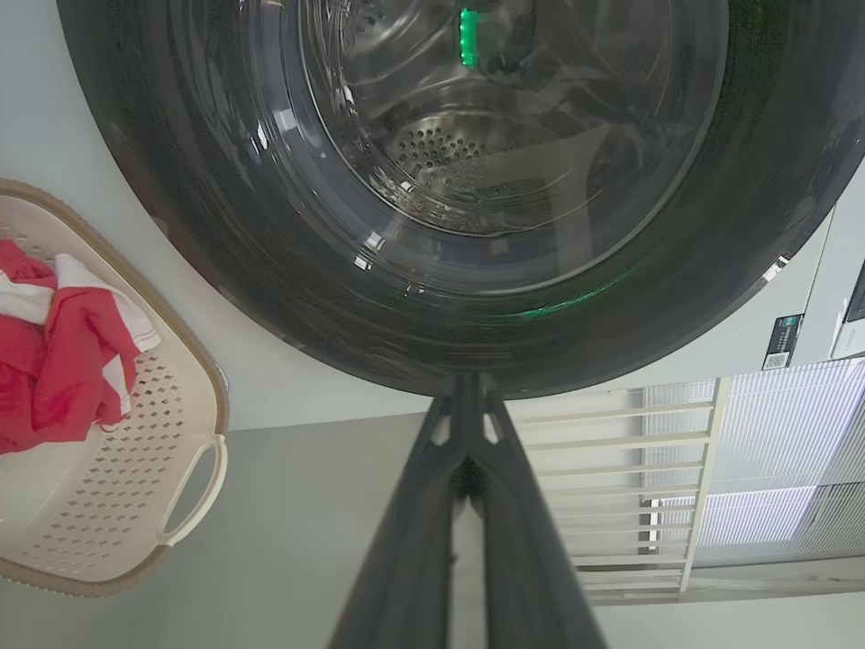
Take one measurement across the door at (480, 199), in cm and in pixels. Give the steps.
True size ~ 46.3 cm
Endpoints: (141, 199), (837, 199)
Size in pixels = 837 - 141 = 696 px
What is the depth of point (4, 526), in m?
0.358
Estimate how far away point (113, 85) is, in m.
0.261
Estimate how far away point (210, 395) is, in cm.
45.3
